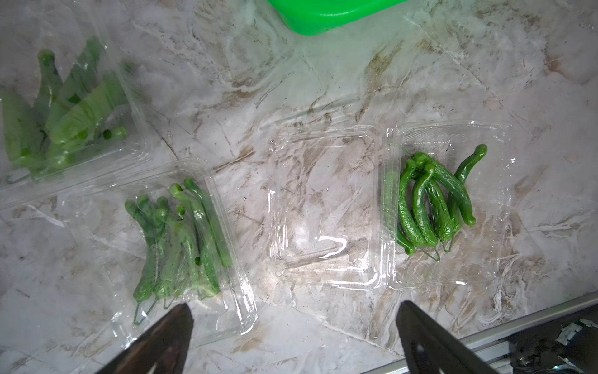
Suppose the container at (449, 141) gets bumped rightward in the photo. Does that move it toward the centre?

No

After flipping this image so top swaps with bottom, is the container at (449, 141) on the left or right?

Right

